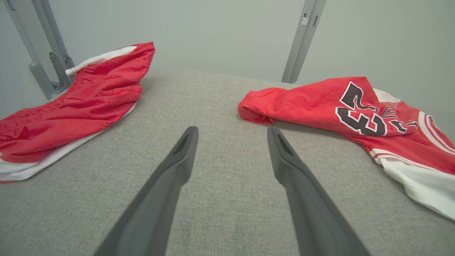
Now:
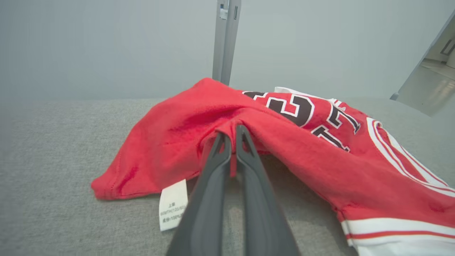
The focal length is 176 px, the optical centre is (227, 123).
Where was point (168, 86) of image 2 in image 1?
[247, 76]
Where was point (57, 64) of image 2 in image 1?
[176, 50]
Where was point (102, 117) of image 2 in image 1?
[226, 79]
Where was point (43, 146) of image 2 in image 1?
[201, 87]
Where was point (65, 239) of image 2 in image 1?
[226, 121]
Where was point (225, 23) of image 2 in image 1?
[305, 28]
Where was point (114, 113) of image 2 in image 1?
[231, 79]
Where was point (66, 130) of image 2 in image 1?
[209, 82]
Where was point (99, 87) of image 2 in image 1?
[198, 70]
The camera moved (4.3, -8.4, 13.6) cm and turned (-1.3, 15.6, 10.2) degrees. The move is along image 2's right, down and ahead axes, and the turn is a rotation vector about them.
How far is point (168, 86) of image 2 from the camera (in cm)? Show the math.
Match in image 1: (247, 76)
Lens distortion: small
Corrected for the turn = (247, 76) rotated by (1.3, -15.6, -10.2) degrees = (190, 73)
Shift in x = 190 - 168 = 22 px
Pixels from centre = 190 - 227 = -37 px
Depth = (focal length · move right - pixels from centre · move ahead) / shift = (176 · 4.3 - (-37) · 13.6) / 22 = (756.8 - (-503.2)) / 22 = 1260 / 22 = 57.3 cm
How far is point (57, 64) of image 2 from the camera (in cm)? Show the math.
Match in image 1: (176, 50)
Lens distortion: too large to triangulate
Depth ≈ 44.5 cm
